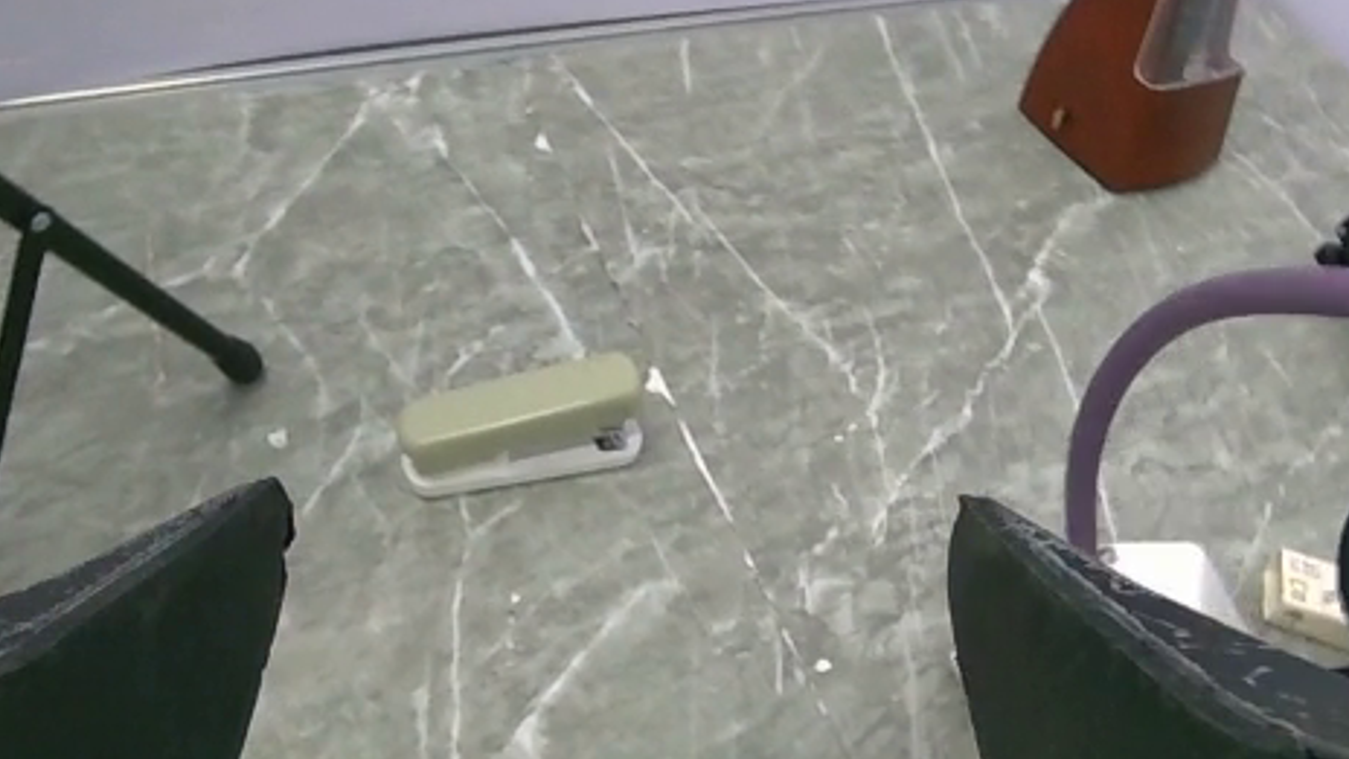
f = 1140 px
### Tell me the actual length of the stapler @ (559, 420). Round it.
10 centimetres

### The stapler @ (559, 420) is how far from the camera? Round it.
48 centimetres

